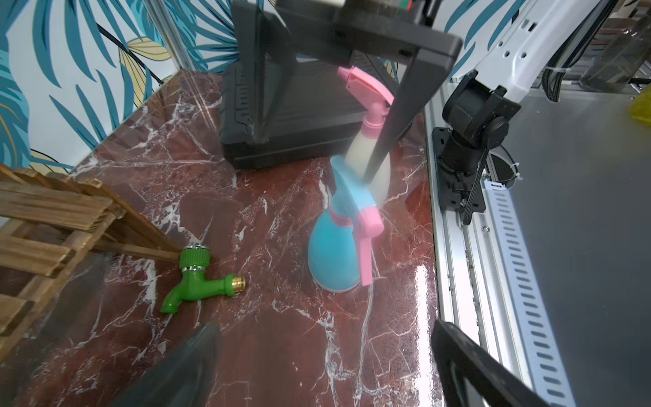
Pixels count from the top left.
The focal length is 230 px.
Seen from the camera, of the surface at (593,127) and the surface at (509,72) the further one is the surface at (593,127).
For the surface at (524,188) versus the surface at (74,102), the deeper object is the surface at (74,102).
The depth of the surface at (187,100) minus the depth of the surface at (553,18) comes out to 33.8 cm.
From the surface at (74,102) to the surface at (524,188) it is 91.8 cm.
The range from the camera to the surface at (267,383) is 26.6 cm.
